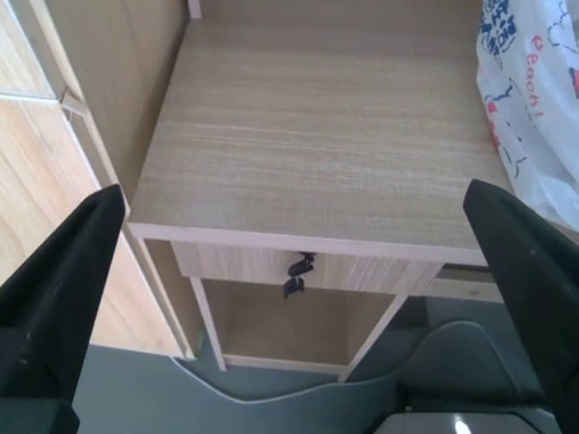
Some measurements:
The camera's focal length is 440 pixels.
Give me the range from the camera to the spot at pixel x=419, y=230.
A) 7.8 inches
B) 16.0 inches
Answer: B)
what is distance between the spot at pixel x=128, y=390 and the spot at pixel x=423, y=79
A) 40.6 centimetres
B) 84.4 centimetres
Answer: B)
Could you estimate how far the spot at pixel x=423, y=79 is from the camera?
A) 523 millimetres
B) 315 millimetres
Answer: A)
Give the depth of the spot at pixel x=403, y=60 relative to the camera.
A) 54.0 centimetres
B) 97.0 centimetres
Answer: A)
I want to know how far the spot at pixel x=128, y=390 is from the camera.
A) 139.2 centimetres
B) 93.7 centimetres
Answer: B)
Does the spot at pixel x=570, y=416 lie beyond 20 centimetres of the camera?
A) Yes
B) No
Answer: B)
